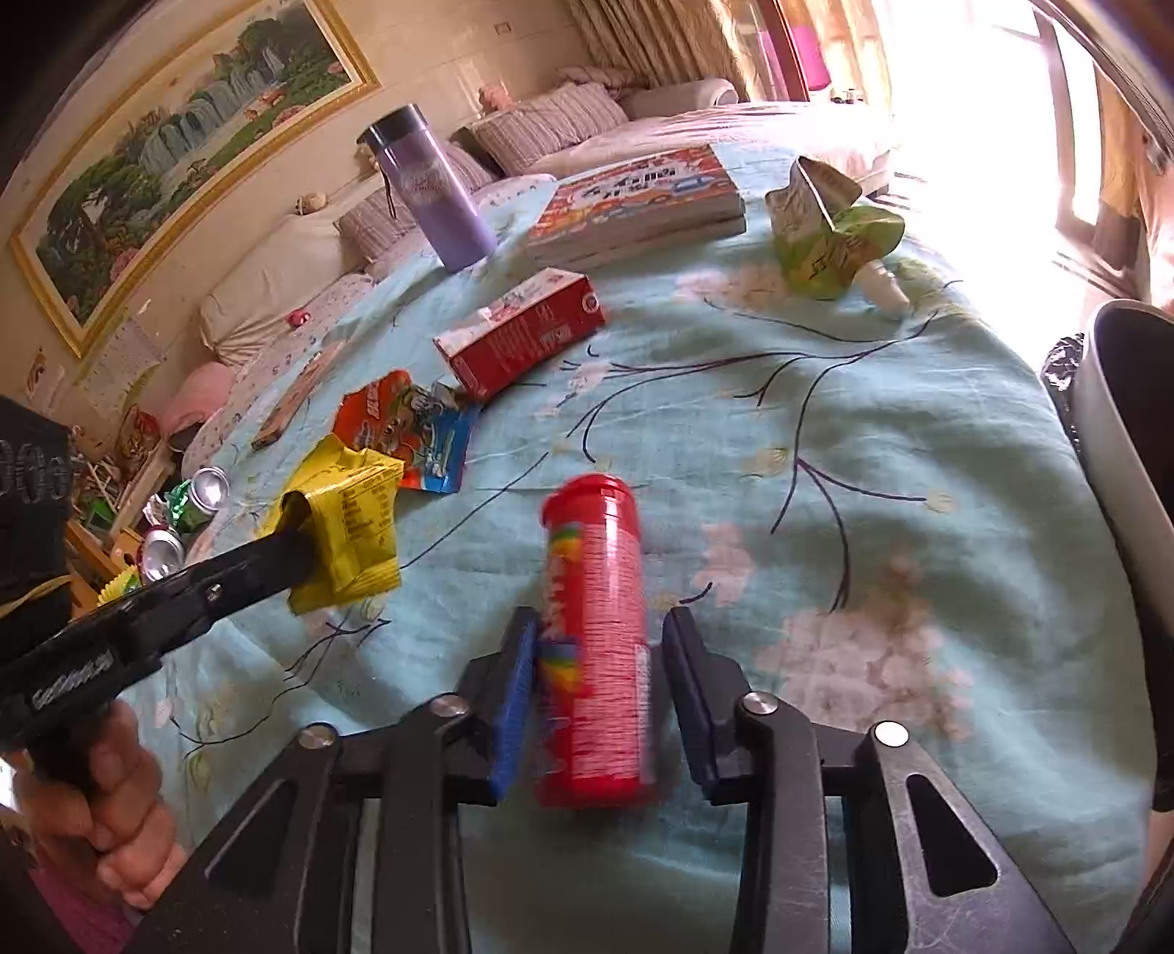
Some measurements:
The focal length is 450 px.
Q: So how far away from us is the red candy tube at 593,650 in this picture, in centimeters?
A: 9.8 centimeters
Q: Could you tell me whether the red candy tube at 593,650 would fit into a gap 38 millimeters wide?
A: yes
